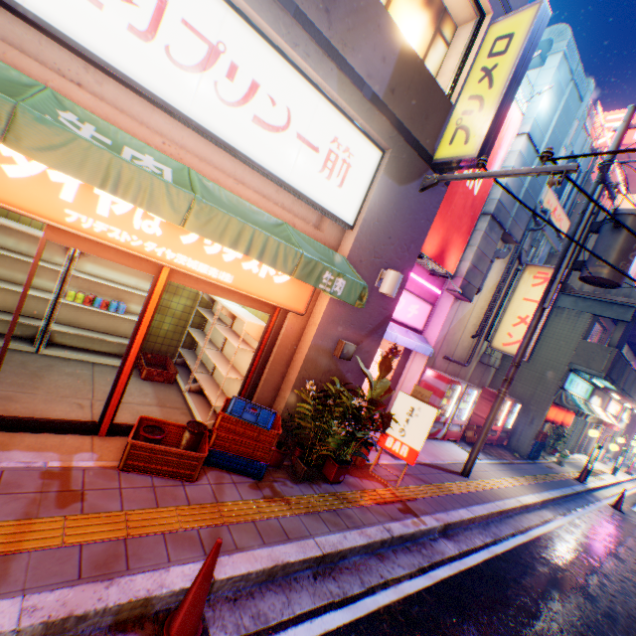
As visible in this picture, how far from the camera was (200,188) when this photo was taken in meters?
3.32

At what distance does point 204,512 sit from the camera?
364cm

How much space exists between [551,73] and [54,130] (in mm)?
12450

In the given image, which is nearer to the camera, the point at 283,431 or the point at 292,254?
the point at 292,254

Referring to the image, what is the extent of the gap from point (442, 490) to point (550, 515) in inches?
170

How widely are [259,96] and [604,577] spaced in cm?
1062

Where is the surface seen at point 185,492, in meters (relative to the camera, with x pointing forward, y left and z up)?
(3.82, 1.59, -2.10)

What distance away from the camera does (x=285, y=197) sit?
4.86 m

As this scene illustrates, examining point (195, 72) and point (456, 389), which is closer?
point (195, 72)

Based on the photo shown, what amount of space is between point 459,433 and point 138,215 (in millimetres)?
11588

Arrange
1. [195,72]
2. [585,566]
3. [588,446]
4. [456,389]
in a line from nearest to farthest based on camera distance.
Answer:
[195,72], [585,566], [456,389], [588,446]

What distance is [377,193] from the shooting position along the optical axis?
202 inches

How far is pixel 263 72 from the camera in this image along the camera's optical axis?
382 centimetres

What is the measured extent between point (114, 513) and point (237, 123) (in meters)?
4.45

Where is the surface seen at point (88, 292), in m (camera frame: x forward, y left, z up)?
(6.07, 4.37, 0.48)

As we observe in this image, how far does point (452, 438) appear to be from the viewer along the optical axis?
36.1ft

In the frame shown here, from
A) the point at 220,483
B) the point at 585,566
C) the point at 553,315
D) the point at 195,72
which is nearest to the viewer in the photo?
the point at 195,72

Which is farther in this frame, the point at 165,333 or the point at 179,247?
the point at 165,333

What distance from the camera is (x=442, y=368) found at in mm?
11148

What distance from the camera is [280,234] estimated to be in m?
4.07

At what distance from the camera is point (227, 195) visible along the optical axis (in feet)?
12.7

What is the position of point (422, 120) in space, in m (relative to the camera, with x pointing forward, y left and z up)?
(5.23, -1.73, 3.25)

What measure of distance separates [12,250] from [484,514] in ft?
33.1
